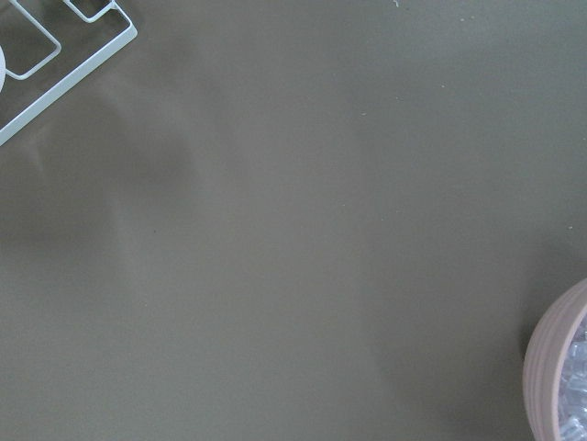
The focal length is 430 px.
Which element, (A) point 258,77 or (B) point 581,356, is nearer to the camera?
(B) point 581,356

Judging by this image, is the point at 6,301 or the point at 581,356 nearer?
the point at 581,356

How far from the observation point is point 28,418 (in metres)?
0.322

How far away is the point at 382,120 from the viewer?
14.18 inches

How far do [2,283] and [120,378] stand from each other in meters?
0.118

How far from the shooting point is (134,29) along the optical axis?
0.352m

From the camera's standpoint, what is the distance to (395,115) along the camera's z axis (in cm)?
36.1

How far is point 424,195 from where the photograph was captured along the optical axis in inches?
14.00

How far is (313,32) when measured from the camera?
0.365 metres

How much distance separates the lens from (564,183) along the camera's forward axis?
363 millimetres

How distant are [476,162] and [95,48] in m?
0.331

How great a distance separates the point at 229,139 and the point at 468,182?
0.664 feet

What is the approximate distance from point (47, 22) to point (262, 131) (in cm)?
20.0

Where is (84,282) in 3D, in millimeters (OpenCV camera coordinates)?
(-164, 47, 334)

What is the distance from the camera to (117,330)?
1.089 ft

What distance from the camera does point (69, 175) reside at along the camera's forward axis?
34.2 cm

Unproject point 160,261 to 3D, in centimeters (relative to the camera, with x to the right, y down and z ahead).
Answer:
(-10.6, 3.0, 33.9)

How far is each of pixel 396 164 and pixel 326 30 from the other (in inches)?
5.13

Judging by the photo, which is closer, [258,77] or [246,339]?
[246,339]

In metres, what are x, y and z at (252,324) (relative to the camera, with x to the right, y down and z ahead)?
(-0.033, 0.080, 0.338)

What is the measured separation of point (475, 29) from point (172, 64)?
0.263 m
